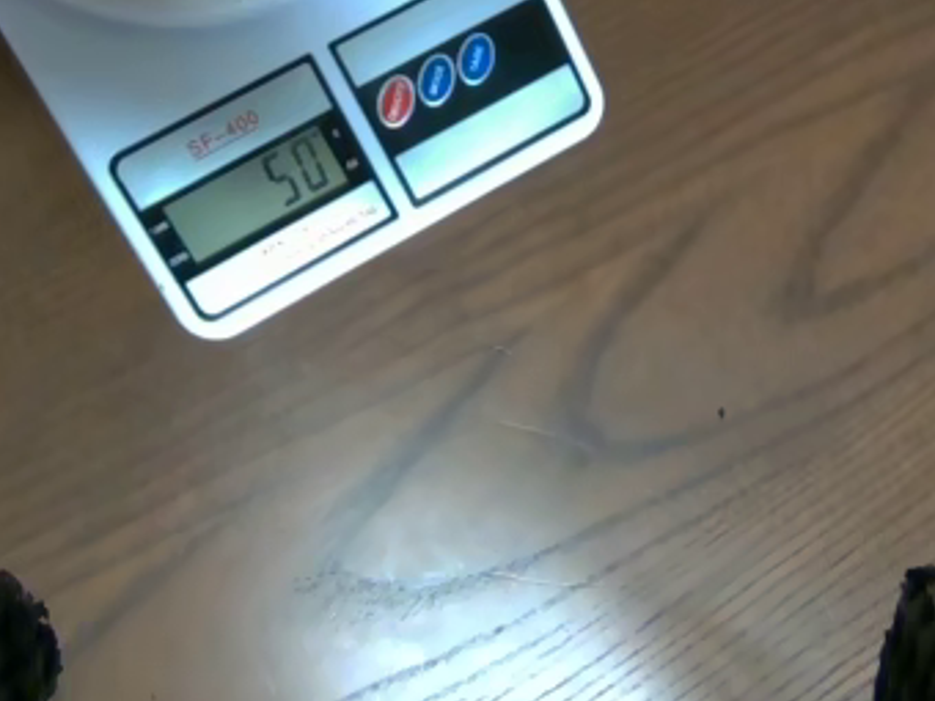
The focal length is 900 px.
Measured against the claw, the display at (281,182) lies left.
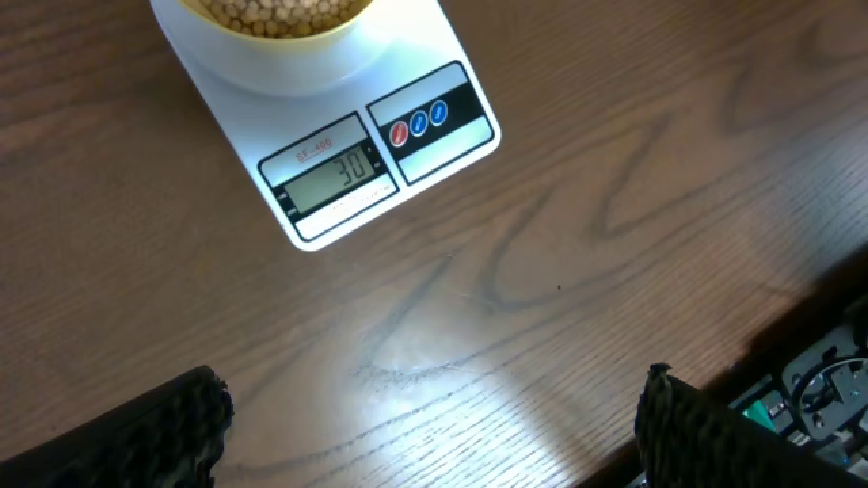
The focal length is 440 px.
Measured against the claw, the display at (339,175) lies left.
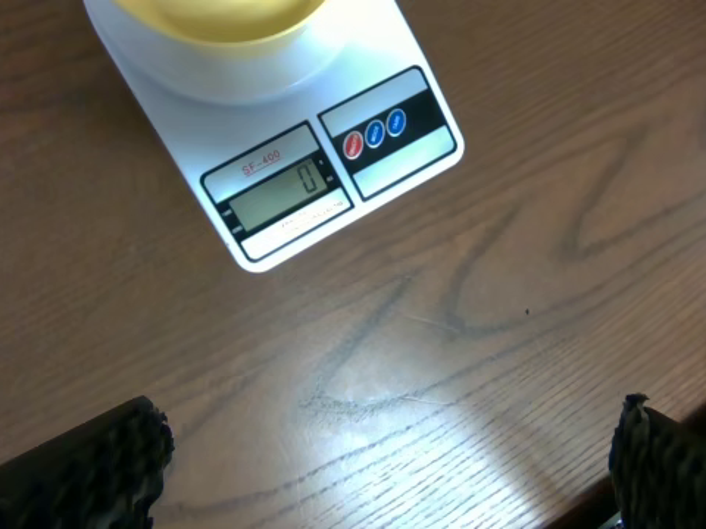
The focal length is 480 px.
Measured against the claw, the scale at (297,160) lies left.
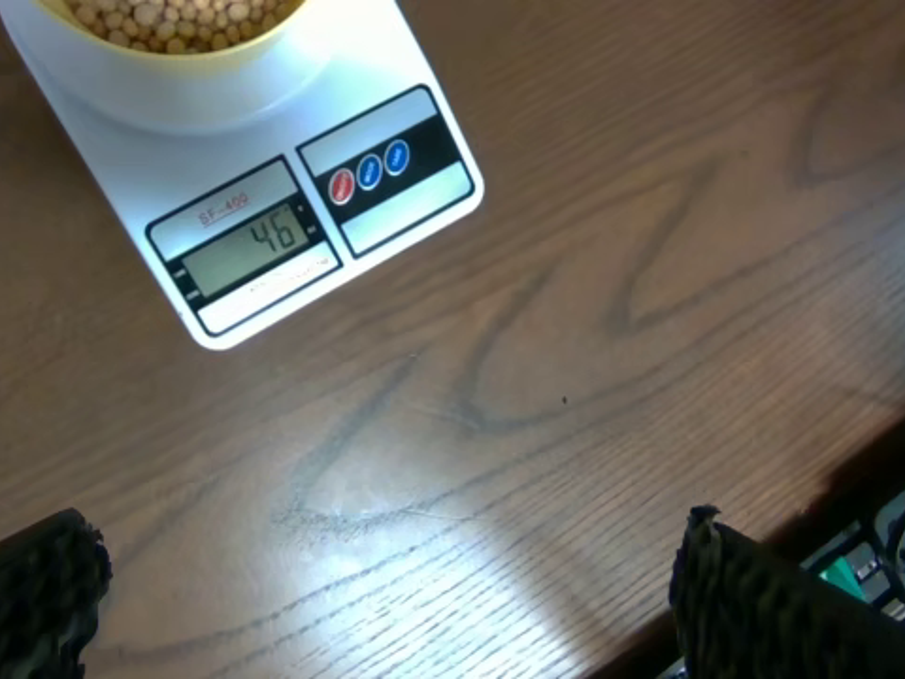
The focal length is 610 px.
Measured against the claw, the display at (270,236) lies left.
